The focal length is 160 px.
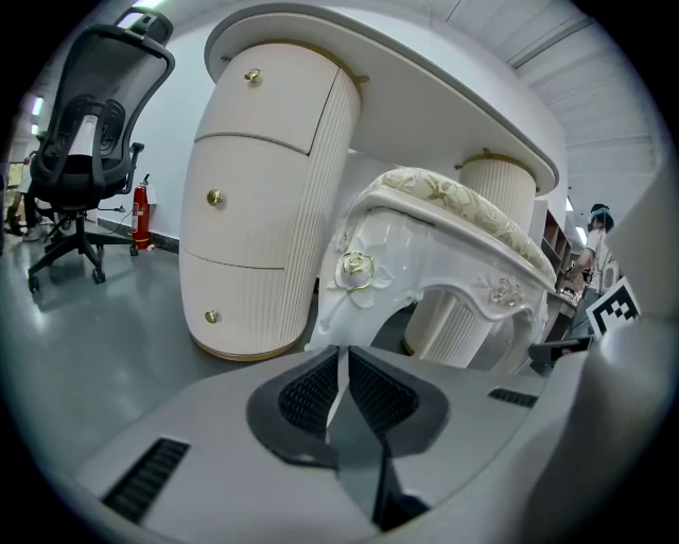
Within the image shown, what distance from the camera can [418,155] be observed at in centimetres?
49.5

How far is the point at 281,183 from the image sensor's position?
0.276 meters

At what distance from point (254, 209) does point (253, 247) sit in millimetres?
71

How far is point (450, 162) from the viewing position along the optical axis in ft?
1.523

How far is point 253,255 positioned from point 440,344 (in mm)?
556

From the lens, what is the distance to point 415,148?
456 millimetres

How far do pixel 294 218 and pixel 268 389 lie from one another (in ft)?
1.029

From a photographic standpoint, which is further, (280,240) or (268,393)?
(280,240)

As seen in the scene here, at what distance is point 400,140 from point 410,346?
0.717 m

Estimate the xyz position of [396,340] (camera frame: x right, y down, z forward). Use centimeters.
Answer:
(21.4, 27.0, 56.6)

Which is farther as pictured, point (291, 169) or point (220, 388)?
point (291, 169)

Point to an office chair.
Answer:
(86, 160)

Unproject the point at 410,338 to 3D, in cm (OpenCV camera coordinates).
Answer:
(25.1, 24.6, 52.5)

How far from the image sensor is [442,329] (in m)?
0.398

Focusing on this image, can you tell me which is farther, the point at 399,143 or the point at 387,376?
the point at 399,143

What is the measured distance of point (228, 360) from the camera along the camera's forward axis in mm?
331

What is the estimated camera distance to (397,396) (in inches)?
2.52

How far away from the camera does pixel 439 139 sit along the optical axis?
36.8 centimetres
